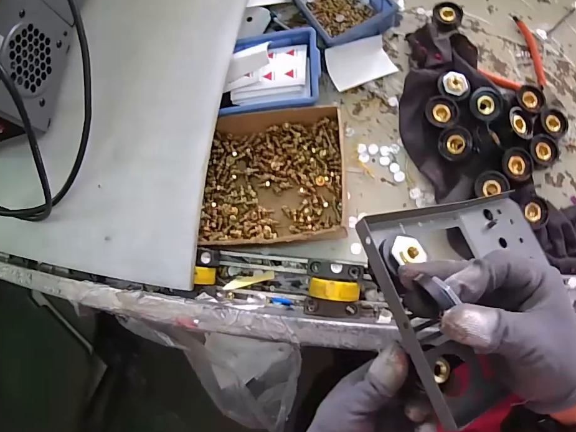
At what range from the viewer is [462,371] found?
0.230m

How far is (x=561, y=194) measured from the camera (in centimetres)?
35.4

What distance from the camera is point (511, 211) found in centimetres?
31.3

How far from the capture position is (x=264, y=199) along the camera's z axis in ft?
1.351

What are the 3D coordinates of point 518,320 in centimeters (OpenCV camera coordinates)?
(12.3, 5.8, 17.6)

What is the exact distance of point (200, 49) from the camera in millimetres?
380

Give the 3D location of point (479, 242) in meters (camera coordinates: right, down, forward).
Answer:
(0.158, 0.022, 0.290)

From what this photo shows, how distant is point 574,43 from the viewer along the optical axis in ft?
1.218

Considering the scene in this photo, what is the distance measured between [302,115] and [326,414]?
295 millimetres

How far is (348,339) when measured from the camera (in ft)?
1.008

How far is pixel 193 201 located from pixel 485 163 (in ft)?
0.976

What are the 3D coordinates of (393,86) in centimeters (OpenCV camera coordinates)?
(11.8, -15.4, 41.8)

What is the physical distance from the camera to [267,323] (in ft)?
1.059

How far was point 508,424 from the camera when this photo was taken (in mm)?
228

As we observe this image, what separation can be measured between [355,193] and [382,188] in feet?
0.097
